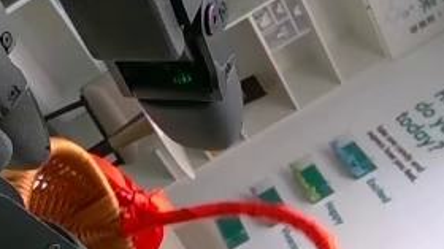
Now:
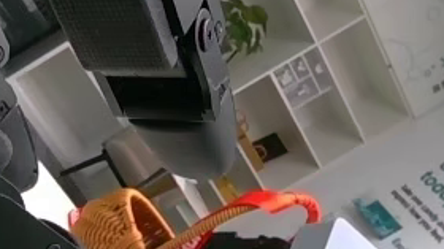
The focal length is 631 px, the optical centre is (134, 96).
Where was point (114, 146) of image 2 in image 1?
[92, 92]
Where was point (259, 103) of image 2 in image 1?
[238, 46]
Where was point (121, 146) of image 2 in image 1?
[99, 92]
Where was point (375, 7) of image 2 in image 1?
out of view
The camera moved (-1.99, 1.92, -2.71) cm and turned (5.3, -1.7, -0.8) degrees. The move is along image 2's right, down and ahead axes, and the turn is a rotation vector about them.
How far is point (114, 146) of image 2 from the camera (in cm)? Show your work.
Same point in image 1: (92, 92)
Lens distortion: small
Corrected for the turn = (92, 92) rotated by (-5.3, 1.7, 0.8) degrees = (110, 150)
Parallax in x = 110 − 114 = -4 px, too small to triangulate
Depth by eye ≈ 335.5 cm
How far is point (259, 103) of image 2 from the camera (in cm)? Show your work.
Same point in image 1: (238, 46)
Lens distortion: small
Corrected for the turn = (238, 46) rotated by (-5.3, 1.7, 0.8) degrees = (257, 106)
Parallax in y = 106 − 103 = 3 px, too small to triangulate
Depth by eye ≈ 417.0 cm
